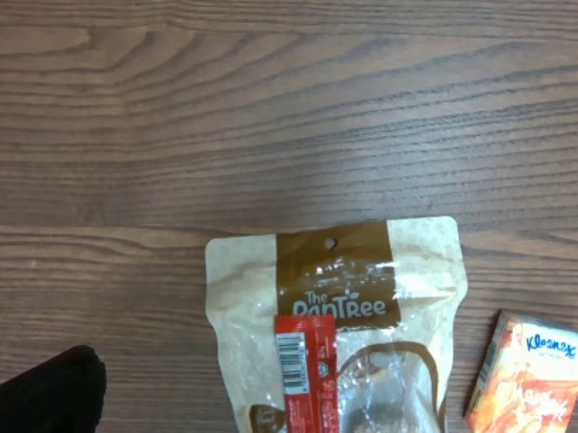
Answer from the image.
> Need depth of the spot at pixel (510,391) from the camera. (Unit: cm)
25.2 centimeters.
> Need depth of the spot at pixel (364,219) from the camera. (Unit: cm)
28.4 centimeters.
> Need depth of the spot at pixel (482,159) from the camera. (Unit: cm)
27.7 centimeters.
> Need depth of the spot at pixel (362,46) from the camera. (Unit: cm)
28.2 centimeters.
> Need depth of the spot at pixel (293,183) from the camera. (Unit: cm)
28.8 centimeters.
